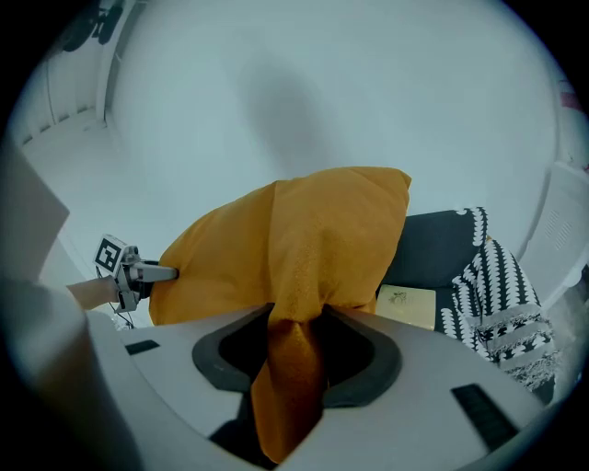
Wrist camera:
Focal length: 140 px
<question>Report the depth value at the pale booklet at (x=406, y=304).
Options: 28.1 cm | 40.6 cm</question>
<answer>40.6 cm</answer>
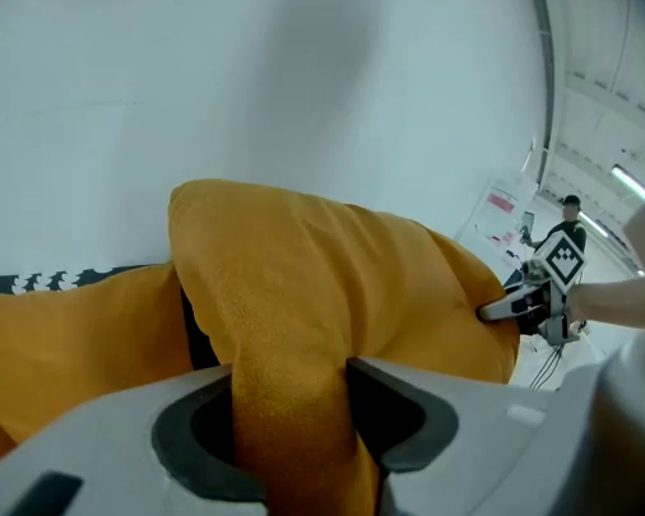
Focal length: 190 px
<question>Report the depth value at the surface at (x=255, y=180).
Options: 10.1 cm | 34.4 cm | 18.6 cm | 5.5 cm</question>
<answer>34.4 cm</answer>
